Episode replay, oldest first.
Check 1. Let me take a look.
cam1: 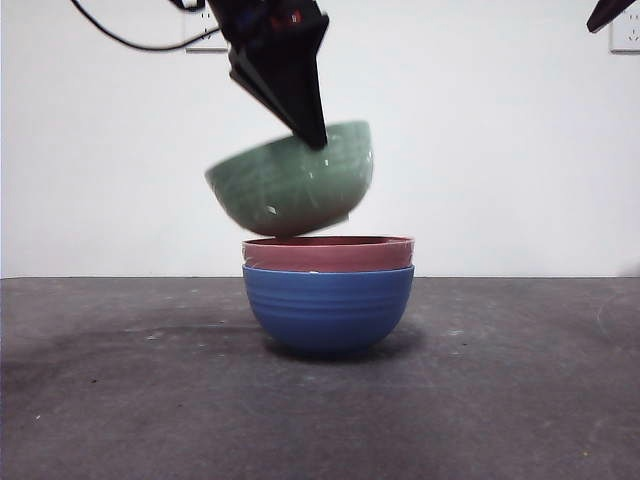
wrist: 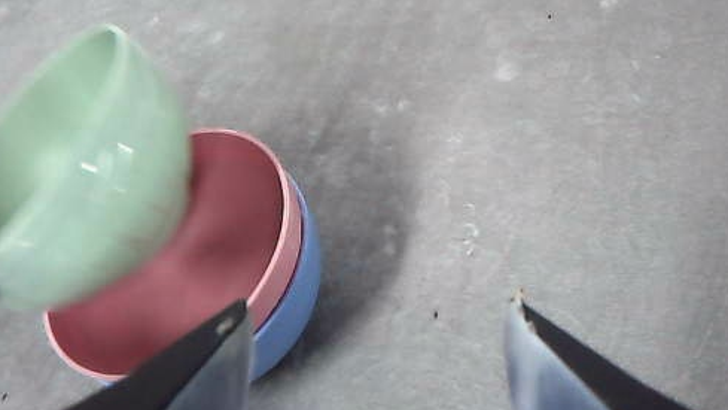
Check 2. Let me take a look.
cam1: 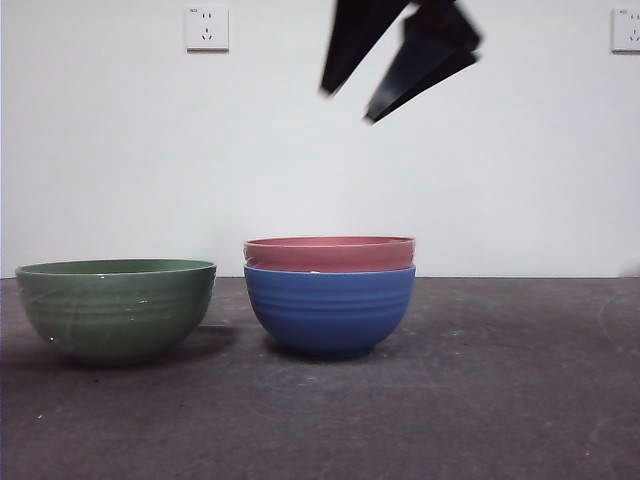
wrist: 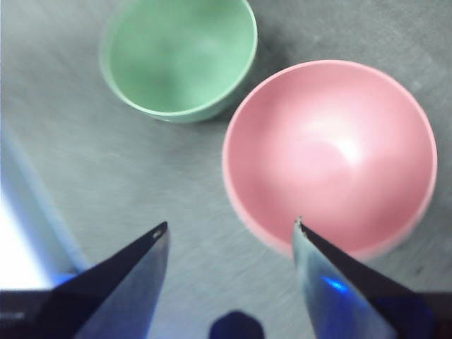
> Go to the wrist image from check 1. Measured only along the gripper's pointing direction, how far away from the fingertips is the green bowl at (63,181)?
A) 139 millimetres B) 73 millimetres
A
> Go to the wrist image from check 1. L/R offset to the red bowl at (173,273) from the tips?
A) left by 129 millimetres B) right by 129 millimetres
A
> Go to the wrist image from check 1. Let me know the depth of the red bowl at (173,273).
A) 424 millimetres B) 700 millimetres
A
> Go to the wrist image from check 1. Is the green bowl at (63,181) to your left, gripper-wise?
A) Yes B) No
A
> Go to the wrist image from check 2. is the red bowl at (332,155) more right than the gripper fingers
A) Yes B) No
A
